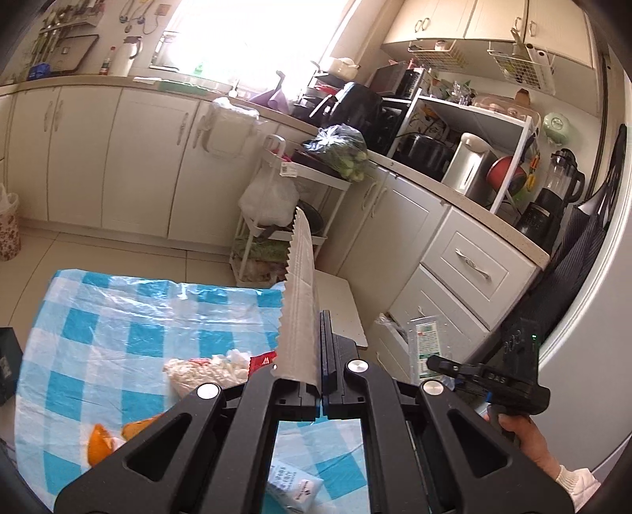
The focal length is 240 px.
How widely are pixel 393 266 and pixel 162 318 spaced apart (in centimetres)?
75.2

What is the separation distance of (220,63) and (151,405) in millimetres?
1648

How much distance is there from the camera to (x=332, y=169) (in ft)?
3.00

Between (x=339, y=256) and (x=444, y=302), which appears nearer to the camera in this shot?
(x=444, y=302)

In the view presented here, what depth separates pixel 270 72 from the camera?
1188 mm

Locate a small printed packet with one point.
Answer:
(292, 486)

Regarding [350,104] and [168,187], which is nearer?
[168,187]

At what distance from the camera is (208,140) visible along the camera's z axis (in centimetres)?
77.2

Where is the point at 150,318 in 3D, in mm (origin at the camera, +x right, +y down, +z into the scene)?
(-246, 93, 296)

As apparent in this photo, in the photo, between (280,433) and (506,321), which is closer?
(280,433)

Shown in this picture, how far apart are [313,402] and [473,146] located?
1.08 meters

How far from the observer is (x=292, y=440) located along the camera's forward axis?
0.780 feet

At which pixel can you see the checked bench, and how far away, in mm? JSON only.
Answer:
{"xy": [118, 308], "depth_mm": 273}

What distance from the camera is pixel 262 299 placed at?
0.44 m

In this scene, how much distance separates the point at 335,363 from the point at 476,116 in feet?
3.81

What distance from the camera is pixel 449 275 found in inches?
25.78

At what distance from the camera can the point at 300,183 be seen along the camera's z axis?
1.01 m

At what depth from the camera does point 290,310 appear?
0.298 feet

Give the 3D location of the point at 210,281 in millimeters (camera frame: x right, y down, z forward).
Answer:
(-483, 115, 1057)
